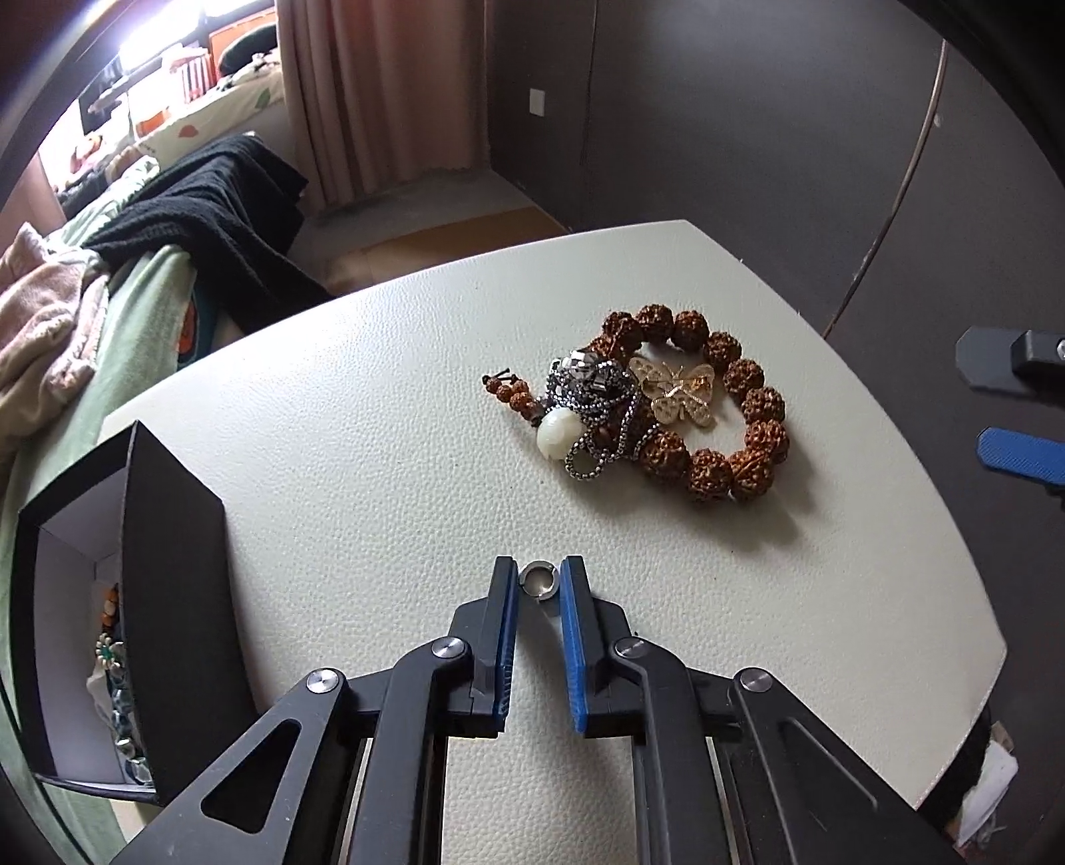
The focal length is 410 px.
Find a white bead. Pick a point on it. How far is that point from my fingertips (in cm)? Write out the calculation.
Where the fingertips would meet: pixel (535, 569), depth ~ 13.1 cm
White bead: pixel (560, 430), depth ~ 13.7 cm
Forward = object depth - fingertip depth = 13.7 - 13.1 = 0.6 cm
Right of the fingertips ~ 0.8 cm
Down from the fingertips ~ -4.6 cm
Total distance = sqrt(forward**2 + right**2 + down**2) = sqrt(0.6**2 + 0.8**2 + (-4.6)**2) = 4.7 cm
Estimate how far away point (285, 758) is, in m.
0.05
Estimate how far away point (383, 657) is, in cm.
11.1
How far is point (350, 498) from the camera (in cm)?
13.9
